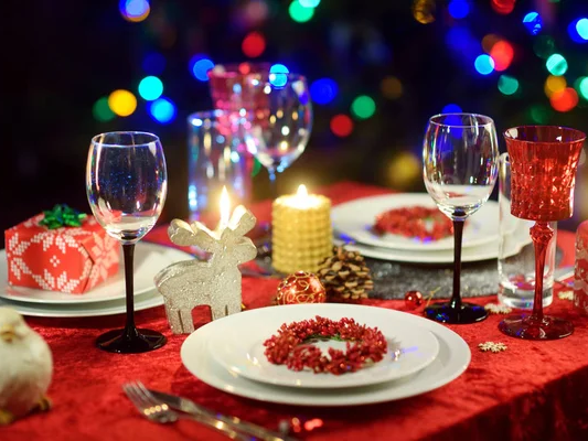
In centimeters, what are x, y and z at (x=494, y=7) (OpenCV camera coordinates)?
(82, -87, 358)

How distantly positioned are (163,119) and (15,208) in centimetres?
89

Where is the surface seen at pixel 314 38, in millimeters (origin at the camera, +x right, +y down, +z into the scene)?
(107, -930, 4449)

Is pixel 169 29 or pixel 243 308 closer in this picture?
pixel 243 308

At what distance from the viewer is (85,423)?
3.35ft

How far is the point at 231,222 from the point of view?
134cm

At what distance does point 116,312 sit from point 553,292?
75cm

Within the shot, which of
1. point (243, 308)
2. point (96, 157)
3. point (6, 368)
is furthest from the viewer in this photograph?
point (243, 308)

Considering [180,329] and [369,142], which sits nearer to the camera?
[180,329]

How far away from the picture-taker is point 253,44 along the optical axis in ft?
14.9

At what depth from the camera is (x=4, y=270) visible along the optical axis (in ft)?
4.97

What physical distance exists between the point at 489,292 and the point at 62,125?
370 centimetres

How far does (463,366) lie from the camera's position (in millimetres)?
1084

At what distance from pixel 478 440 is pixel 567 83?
2847 millimetres

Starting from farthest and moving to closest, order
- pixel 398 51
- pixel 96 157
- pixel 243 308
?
1. pixel 398 51
2. pixel 243 308
3. pixel 96 157

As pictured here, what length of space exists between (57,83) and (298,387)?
3.96m

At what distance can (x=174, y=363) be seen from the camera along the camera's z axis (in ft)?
3.93

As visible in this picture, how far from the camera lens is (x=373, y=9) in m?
4.15

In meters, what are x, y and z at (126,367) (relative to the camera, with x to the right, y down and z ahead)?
(-0.23, 0.20, 1.18)

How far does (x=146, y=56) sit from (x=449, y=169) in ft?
11.3

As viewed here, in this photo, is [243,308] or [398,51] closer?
[243,308]

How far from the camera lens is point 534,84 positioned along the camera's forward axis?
3.69 m

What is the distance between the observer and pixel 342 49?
446 centimetres
